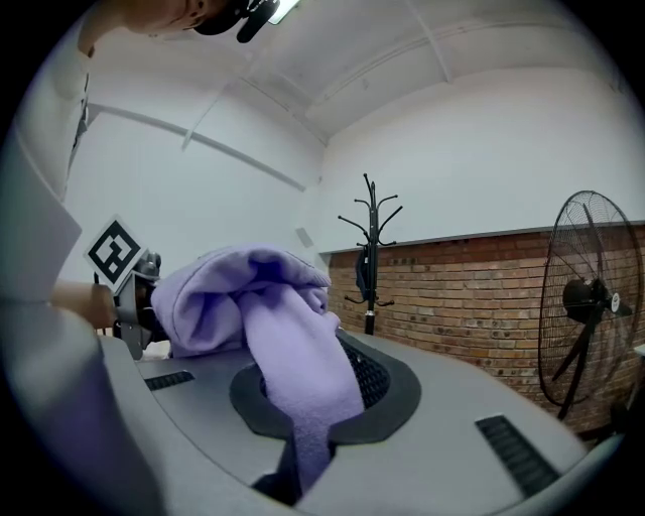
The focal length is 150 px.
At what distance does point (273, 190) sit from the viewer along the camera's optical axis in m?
1.380

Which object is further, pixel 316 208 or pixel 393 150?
pixel 316 208

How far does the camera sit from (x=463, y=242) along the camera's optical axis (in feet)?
2.581

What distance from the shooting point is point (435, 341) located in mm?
779

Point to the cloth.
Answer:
(292,373)

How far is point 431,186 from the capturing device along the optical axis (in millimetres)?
851

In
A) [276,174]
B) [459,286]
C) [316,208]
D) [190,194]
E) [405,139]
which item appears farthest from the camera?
[316,208]

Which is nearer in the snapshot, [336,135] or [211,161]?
[211,161]

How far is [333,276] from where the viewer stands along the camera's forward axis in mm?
1536

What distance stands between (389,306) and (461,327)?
19.95 inches

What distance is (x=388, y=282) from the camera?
3.655 ft

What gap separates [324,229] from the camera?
1542 mm

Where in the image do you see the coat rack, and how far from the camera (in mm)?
(371,257), 787 mm

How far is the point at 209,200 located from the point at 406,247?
158.0cm

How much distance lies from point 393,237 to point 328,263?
0.789m

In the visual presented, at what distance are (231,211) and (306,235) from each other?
72.5 cm

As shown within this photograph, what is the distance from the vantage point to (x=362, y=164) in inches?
52.42

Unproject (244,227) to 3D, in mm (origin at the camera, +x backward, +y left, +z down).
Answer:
(-1179, 692, -244)

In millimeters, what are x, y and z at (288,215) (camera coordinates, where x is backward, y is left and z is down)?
(-1485, 383, -416)
